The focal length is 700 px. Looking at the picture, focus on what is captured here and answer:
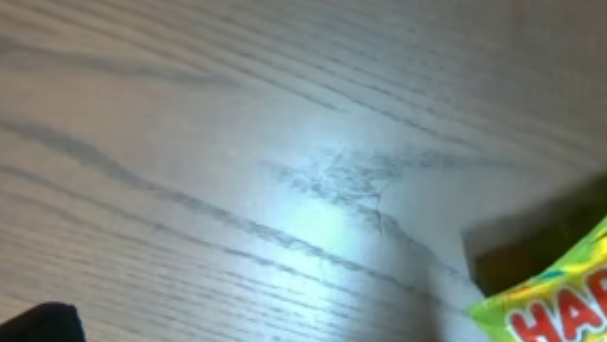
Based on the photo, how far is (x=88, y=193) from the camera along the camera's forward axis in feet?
1.24

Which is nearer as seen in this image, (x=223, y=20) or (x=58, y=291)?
(x=223, y=20)

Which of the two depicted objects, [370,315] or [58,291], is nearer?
[370,315]

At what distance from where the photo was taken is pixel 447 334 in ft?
1.19

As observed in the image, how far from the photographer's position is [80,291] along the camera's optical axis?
0.40 metres

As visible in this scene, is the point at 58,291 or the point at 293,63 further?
the point at 58,291

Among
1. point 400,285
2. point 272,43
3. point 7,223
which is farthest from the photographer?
point 7,223

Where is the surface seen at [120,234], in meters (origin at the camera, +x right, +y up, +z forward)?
(-0.093, -0.032, 0.382)

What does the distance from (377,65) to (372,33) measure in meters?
0.02

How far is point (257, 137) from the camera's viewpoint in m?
0.35

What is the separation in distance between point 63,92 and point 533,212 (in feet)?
0.80

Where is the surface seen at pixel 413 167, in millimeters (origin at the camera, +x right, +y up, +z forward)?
(55, 2, 341)

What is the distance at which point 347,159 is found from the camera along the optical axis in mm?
346

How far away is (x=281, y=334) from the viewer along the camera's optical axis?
1.253 feet

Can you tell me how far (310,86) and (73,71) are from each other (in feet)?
0.39

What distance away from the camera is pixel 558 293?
32.3 centimetres

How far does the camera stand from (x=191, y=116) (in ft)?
1.17

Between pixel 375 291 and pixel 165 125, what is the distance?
13.6 cm

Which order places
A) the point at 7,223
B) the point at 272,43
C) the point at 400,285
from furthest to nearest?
the point at 7,223, the point at 400,285, the point at 272,43

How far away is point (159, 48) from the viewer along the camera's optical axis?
13.70 inches

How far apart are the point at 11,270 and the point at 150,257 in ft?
0.26

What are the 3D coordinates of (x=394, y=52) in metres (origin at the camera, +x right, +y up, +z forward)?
(0.044, 0.057, 0.326)

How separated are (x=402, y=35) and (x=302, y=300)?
0.15 m
